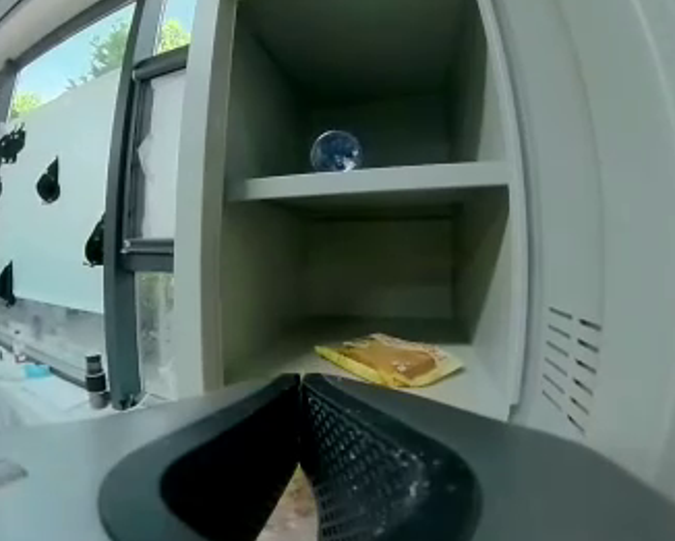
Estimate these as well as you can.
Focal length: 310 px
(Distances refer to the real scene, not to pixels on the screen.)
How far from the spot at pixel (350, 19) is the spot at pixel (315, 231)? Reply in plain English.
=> That's roughly 406 millimetres.
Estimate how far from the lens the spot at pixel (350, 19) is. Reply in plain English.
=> I'd say 311 millimetres.
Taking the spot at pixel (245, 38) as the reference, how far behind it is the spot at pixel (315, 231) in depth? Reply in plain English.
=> It's 324 millimetres deeper.
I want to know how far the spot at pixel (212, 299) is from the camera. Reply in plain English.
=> Estimated at 263 millimetres.
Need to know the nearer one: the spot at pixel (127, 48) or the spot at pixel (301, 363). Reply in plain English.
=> The spot at pixel (301, 363) is the nearer one.
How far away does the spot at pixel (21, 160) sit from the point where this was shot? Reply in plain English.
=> Roughly 1346 millimetres from the viewpoint.
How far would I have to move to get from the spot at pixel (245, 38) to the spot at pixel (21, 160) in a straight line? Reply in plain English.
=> Somewhere around 2187 millimetres.
